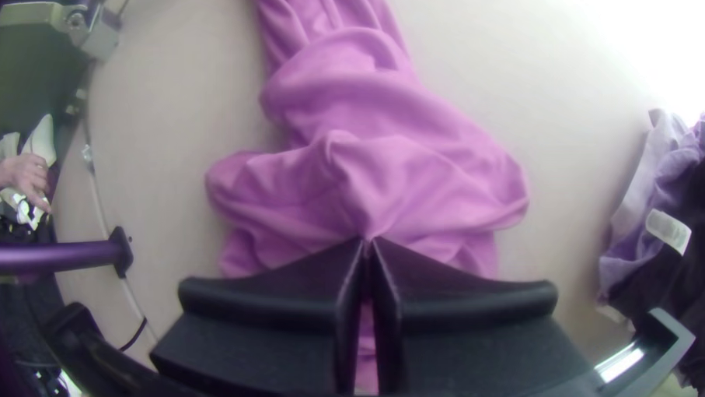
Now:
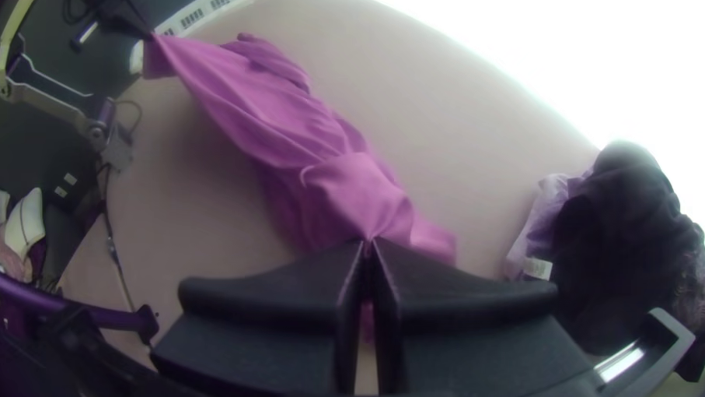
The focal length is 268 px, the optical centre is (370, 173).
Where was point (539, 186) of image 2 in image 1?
[650, 118]
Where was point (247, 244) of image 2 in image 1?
[246, 131]
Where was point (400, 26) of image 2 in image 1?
out of view
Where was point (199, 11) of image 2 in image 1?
out of view
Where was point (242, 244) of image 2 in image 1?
[238, 133]
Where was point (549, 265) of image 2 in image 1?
[687, 233]
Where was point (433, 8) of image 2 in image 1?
out of view
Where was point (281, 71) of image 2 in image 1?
out of view
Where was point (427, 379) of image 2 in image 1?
on the gripper
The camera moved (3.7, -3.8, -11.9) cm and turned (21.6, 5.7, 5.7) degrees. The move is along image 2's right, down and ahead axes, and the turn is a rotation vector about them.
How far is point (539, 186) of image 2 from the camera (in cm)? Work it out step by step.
In image 1: (650, 118)
Lens distortion: too large to triangulate
Estimated depth ≈ 31.5 cm
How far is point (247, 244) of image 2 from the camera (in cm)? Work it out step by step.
In image 1: (246, 131)
Lens distortion: too large to triangulate
Estimated depth ≈ 29.9 cm
